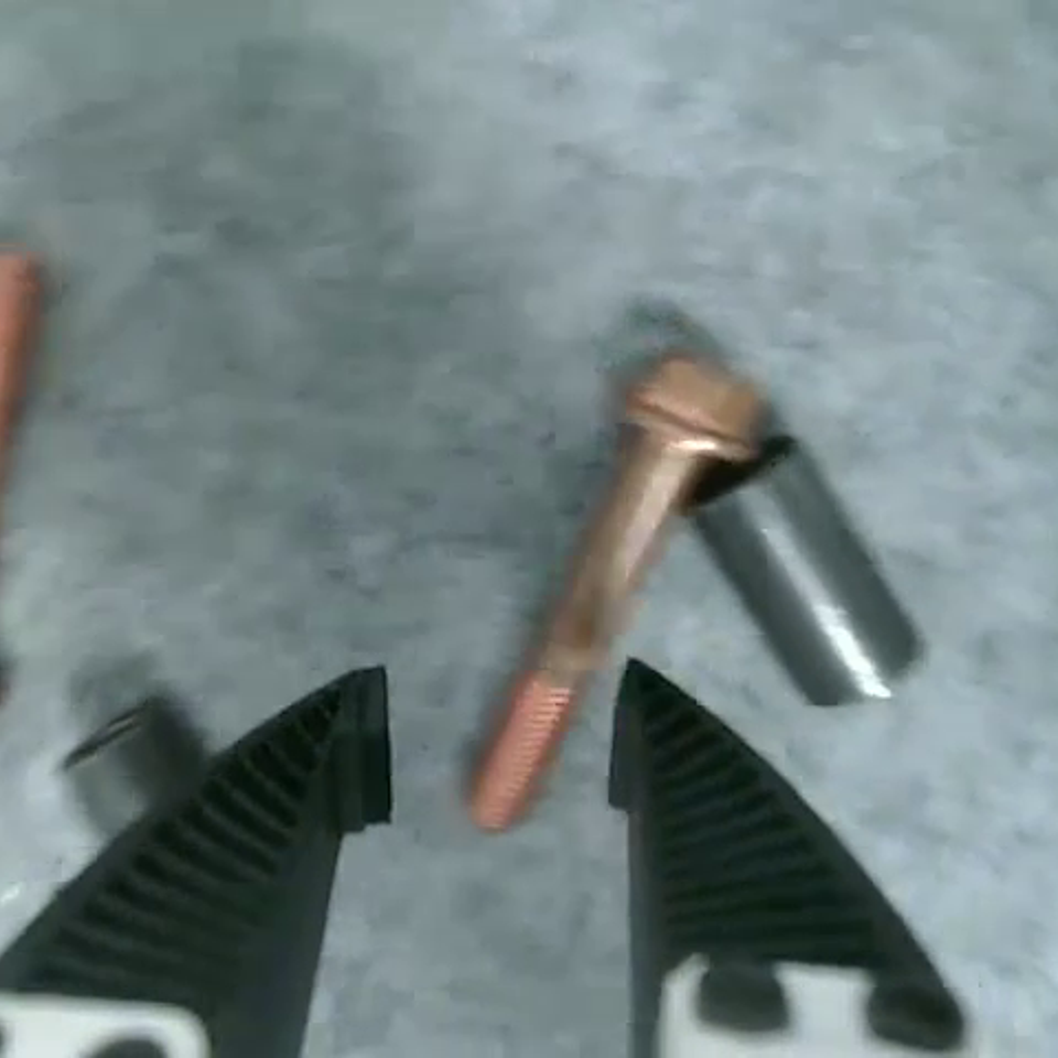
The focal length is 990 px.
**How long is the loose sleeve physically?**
3.5 centimetres

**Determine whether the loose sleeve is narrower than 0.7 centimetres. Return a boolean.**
False

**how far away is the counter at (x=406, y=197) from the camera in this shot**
13.9 centimetres

